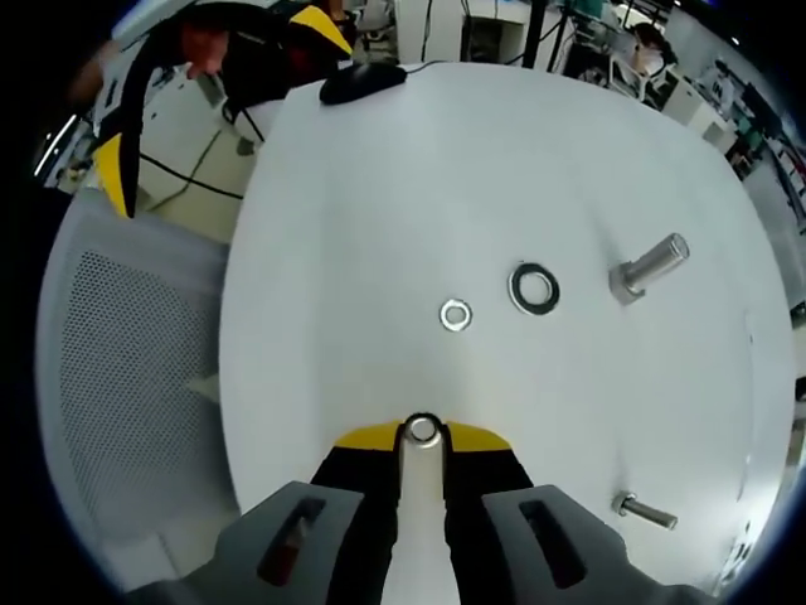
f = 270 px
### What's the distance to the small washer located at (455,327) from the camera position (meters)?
~0.151 m.

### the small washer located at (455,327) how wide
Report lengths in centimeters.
~1.8 cm.

